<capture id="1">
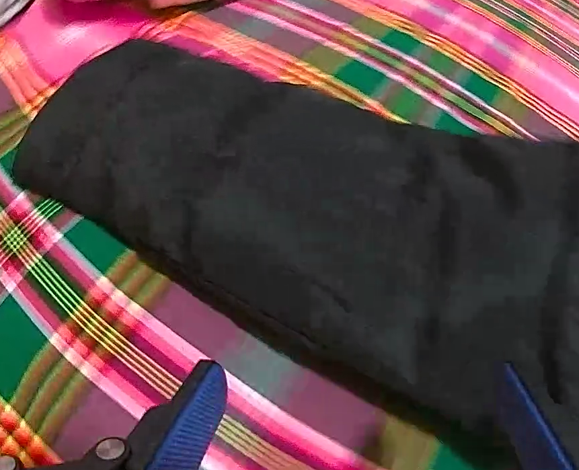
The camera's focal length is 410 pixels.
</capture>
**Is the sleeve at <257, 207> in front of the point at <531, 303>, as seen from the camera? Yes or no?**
no

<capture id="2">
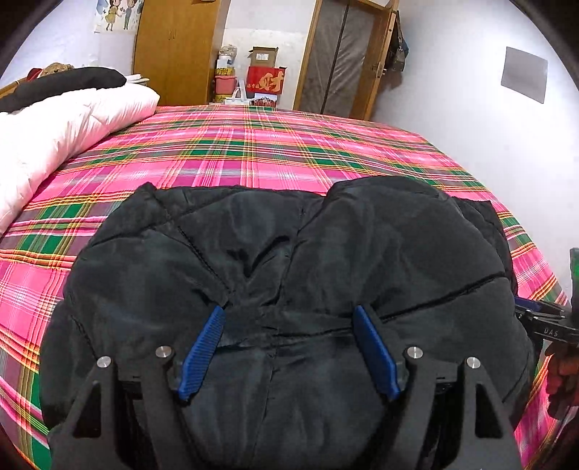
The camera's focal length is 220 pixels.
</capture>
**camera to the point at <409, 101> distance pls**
~1.58 m

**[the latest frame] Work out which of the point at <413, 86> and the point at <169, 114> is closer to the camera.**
the point at <169, 114>

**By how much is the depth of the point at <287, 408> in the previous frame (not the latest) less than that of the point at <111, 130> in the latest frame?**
0.33 m

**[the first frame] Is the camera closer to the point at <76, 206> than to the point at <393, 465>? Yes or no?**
no

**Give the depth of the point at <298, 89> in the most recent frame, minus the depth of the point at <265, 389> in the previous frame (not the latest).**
1.95 m

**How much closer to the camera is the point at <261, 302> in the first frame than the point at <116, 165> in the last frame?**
0.19 m

